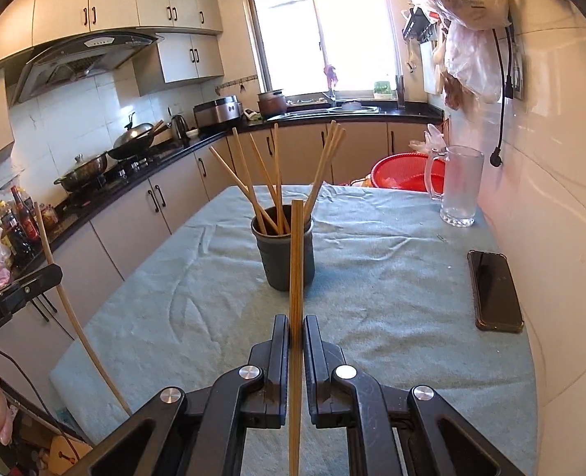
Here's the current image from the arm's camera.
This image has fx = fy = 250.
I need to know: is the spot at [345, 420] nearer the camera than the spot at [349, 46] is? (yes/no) yes
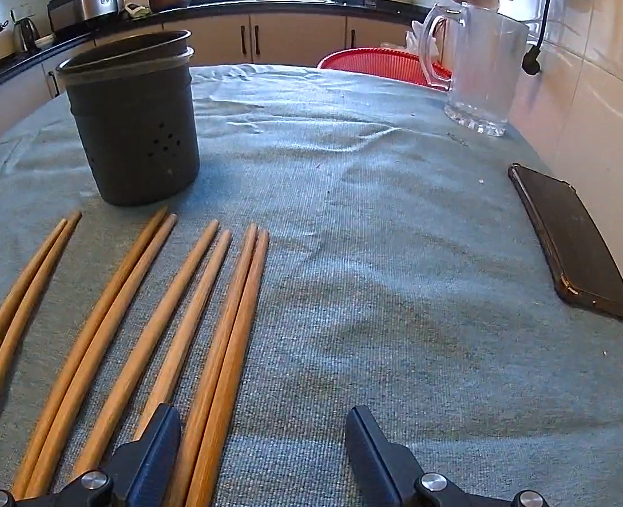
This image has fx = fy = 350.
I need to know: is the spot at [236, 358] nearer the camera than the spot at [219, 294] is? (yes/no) yes
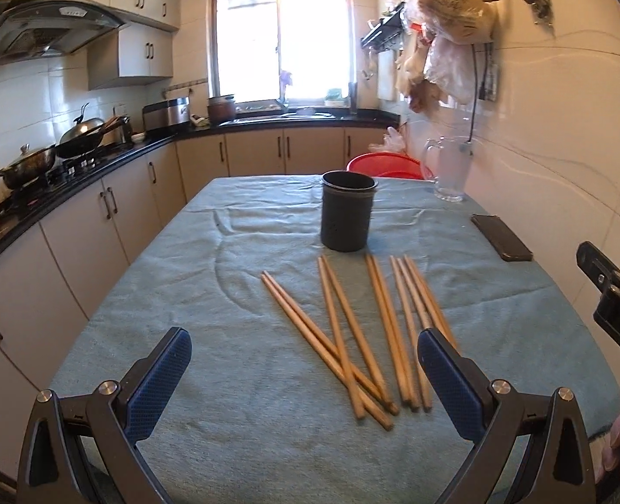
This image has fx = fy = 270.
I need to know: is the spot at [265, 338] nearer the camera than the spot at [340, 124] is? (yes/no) yes
